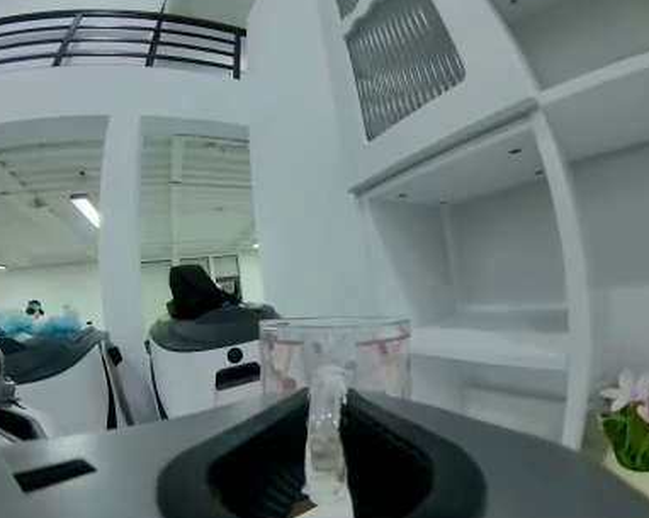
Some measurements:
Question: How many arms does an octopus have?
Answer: An octopus has eight arms.

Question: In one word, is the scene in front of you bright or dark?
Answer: Bright

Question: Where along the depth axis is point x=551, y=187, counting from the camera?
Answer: Around 0.192 m

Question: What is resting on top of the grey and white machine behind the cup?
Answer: A black, cloth-like object

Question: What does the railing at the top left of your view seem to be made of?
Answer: Black-painted metal

